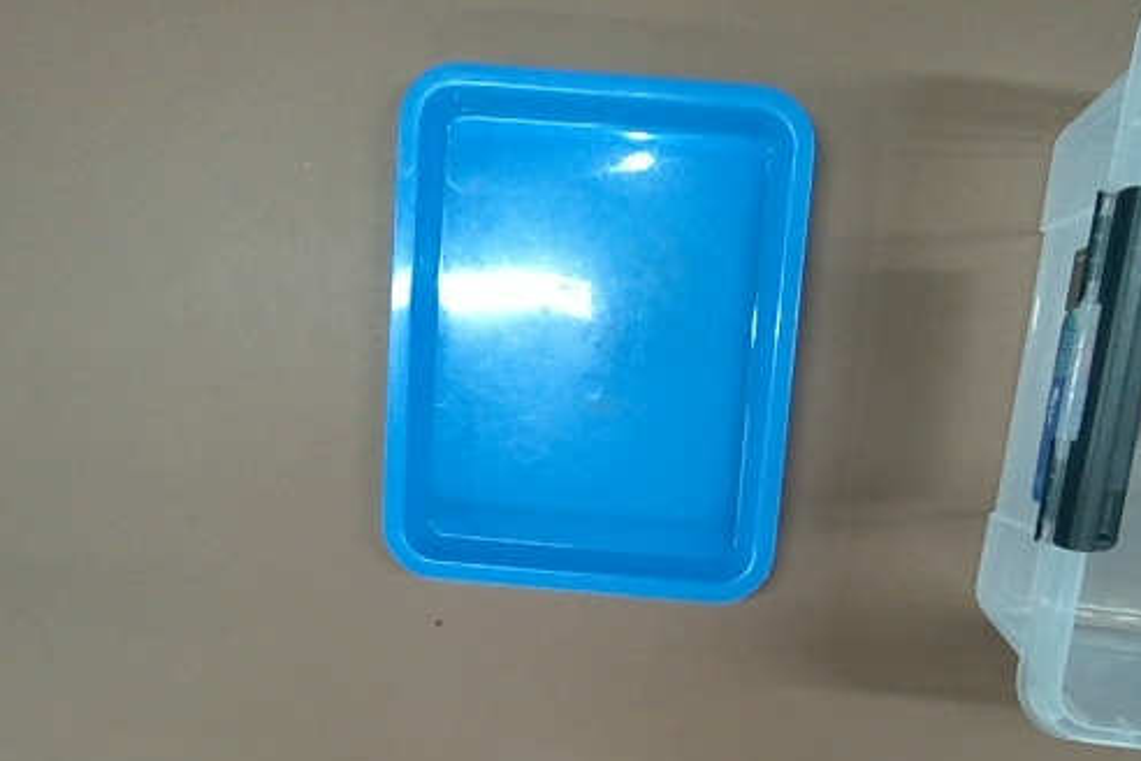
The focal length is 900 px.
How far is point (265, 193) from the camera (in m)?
0.602
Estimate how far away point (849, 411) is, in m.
0.617
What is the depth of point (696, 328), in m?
0.610
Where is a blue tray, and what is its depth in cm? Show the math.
Position in the image: (604, 228)
Opposite edges: (571, 587), (612, 76)
Apparent size = sqrt((612 - 571)^2 + (587 - 76)^2) = 513 px
Real size: about 33.1 cm
Distance from the camera = focal length * real size / apparent size = 900 * 33.1 / 513 = 58.1 cm
